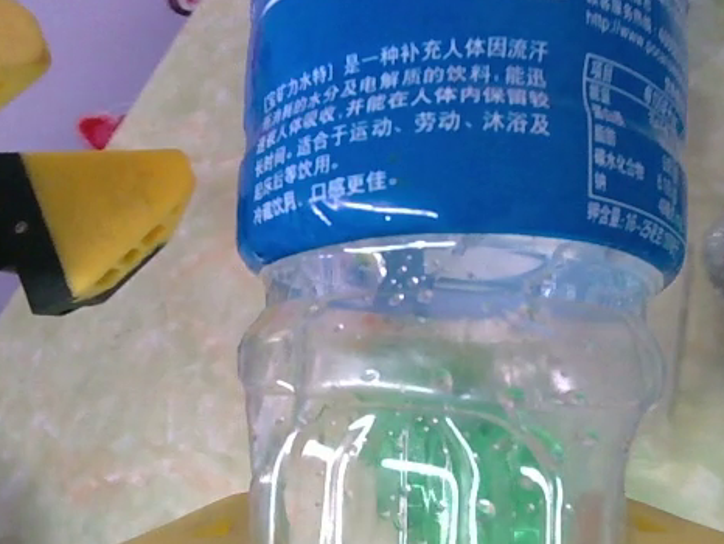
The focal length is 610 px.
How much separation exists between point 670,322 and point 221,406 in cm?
26.8

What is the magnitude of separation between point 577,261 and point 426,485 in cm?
3.3

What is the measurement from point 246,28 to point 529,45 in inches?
21.25

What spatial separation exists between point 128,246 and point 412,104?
0.175 m

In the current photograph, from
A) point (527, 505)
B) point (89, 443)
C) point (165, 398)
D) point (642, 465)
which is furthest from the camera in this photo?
point (89, 443)

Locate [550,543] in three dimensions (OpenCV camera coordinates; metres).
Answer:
(0.022, 0.031, 0.067)

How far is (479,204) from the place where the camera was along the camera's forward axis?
0.070 meters

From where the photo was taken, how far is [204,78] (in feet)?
1.854

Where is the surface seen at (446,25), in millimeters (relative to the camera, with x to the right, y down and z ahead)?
(10, -29, 72)

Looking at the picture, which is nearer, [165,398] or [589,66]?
[589,66]

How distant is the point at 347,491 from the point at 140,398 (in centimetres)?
40.1

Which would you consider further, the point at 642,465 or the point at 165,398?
the point at 165,398

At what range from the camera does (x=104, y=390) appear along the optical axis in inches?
18.17

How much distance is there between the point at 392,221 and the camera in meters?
0.071

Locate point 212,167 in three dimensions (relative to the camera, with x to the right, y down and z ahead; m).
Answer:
(-0.119, -0.084, 0.501)

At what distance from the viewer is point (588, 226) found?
2.79 inches

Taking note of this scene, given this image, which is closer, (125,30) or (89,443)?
(89,443)

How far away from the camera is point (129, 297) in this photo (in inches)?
19.35

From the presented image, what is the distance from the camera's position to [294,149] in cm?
7.8

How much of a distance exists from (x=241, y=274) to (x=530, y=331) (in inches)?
14.60

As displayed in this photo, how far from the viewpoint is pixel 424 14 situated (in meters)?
0.073

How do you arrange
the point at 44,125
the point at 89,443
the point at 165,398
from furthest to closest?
the point at 44,125 > the point at 89,443 > the point at 165,398

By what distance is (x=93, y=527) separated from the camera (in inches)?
16.14
